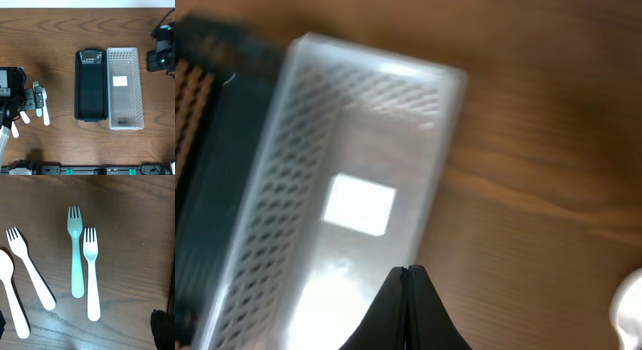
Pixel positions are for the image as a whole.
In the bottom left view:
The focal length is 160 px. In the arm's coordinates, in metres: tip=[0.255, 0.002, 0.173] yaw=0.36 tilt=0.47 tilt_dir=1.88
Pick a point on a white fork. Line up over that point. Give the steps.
White fork: pixel (92, 276)
Going straight down, the gripper lands at: (72, 283)
Gap right in the picture ≈ 0.034 m
Gap up in the picture ≈ 0.012 m
Picture right, in the arm's axes = (cos(yaw), sin(yaw)) = (cos(0.36), sin(0.36)) = (0.936, 0.352)
Picture up, in the arm's axes = (-sin(yaw), cos(yaw)) = (-0.352, 0.936)
Move = gap right · picture right + gap up · picture up = 0.034 · (0.936, 0.352) + 0.012 · (-0.352, 0.936) = (0.028, 0.023) m
New position = tip + move = (0.255, 0.002) + (0.028, 0.023) = (0.283, 0.025) m
Length of the move = √(0.028² + 0.023²) = 0.036 m
Lined up to begin with (within 0.02 m)? 0.036 ≥ 0.02, so no
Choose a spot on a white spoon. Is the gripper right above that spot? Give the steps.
White spoon: pixel (8, 294)
Going straight down, the gripper lands at: (72, 283)
Gap right in the picture ≈ -0.111 m
Gap up in the picture ≈ -0.019 m
Picture right, in the arm's axes = (cos(yaw), sin(yaw)) = (cos(0.36), sin(0.36)) = (0.936, 0.352)
Picture up, in the arm's axes = (-sin(yaw), cos(yaw)) = (-0.352, 0.936)
Move = gap right · picture right + gap up · picture up = -0.111 · (0.936, 0.352) + (-0.019) · (-0.352, 0.936) = (-0.097, -0.057) m
New position = tip + move = (0.255, 0.002) + (-0.097, -0.057) = (0.158, -0.055) m
Length of the move = √((-0.097)² + (-0.057)²) = 0.113 m
Lined up (within 0.02 m)? 0.113 ≥ 0.02, so no
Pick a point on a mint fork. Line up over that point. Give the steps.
Mint fork: pixel (74, 258)
Going straight down, the gripper lands at: (72, 283)
Gap right in the picture ≈ 0.004 m
Gap up in the picture ≈ 0.044 m
Picture right, in the arm's axes = (cos(yaw), sin(yaw)) = (cos(0.36), sin(0.36)) = (0.936, 0.352)
Picture up, in the arm's axes = (-sin(yaw), cos(yaw)) = (-0.352, 0.936)
Move = gap right · picture right + gap up · picture up = 0.004 · (0.936, 0.352) + 0.044 · (-0.352, 0.936) = (-0.012, 0.043) m
New position = tip + move = (0.255, 0.002) + (-0.012, 0.043) = (0.243, 0.045) m
Length of the move = √((-0.012)² + 0.043²) = 0.045 m
Lined up to begin with (within 0.02 m)? 0.045 ≥ 0.02, so no
